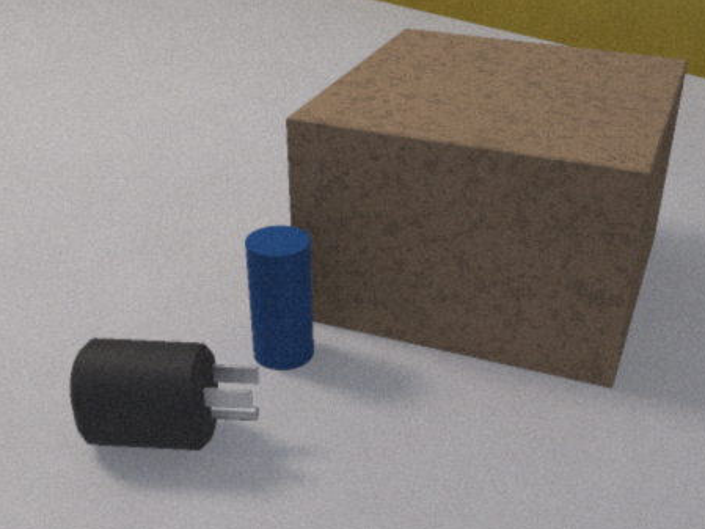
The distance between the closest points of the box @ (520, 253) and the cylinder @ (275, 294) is 12 mm.
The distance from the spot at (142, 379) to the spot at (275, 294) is 61 mm.
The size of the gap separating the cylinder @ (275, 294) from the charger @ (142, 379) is 31 mm.
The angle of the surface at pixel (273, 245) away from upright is 90°.
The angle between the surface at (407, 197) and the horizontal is 90°.
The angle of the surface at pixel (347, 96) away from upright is 90°.
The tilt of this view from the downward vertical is 61°.
